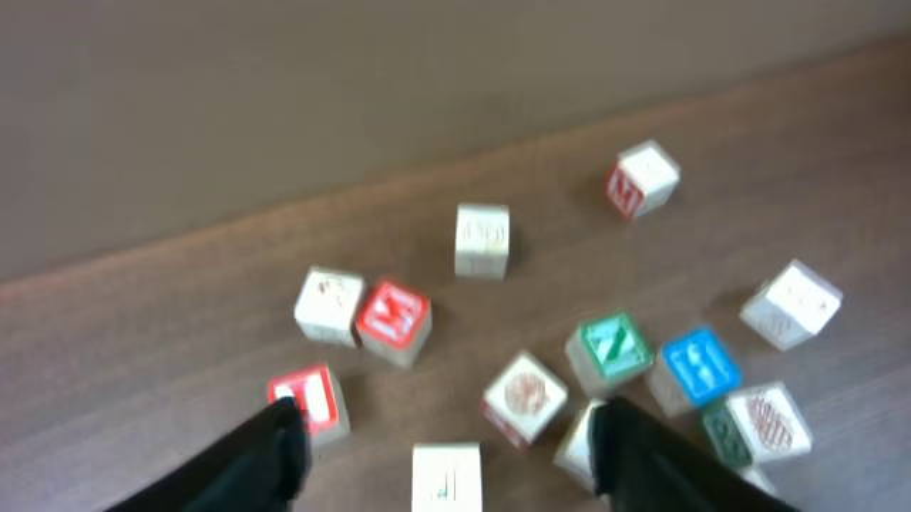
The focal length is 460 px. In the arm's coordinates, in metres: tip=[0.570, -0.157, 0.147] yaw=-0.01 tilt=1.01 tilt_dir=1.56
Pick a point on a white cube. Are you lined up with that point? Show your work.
White cube: pixel (449, 477)
Where the gripper would land if lowered straight down: (453, 483)
Offset right in the image ≈ -0.002 m
Offset up in the image ≈ 0.002 m
Image right, in the arm's axes = (cos(yaw), sin(yaw)) = (cos(-0.01), sin(-0.01)) = (1.000, -0.010)
Image up, in the arm's axes = (-sin(yaw), cos(yaw)) = (0.010, 1.000)
Move = offset right * image right + offset up * image up = -0.002 * (1.000, -0.010) + 0.002 * (0.010, 1.000) = (-0.002, 0.002) m
New position = tip + move = (0.570, -0.157) + (-0.002, 0.002) = (0.568, -0.155) m
Distance to move = sqrt((-0.002)^2 + 0.002^2) = 0.003 m
Lined up (within 0.02 m)? 0.003 < 0.02, so yes
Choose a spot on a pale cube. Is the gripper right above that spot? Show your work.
Pale cube: pixel (329, 305)
Where the gripper would land if lowered straight down: (453, 483)
Offset right in the image ≈ -0.067 m
Offset up in the image ≈ 0.083 m
Image right, in the arm's axes = (cos(yaw), sin(yaw)) = (cos(-0.01), sin(-0.01)) = (1.000, -0.010)
Image up, in the arm's axes = (-sin(yaw), cos(yaw)) = (0.010, 1.000)
Move = offset right * image right + offset up * image up = -0.067 * (1.000, -0.010) + 0.083 * (0.010, 1.000) = (-0.066, 0.084) m
New position = tip + move = (0.570, -0.157) + (-0.066, 0.084) = (0.504, -0.073) m
Distance to move = sqrt((-0.066)^2 + 0.084^2) = 0.107 m
Lined up (within 0.02 m)? 0.107 >= 0.02, so no
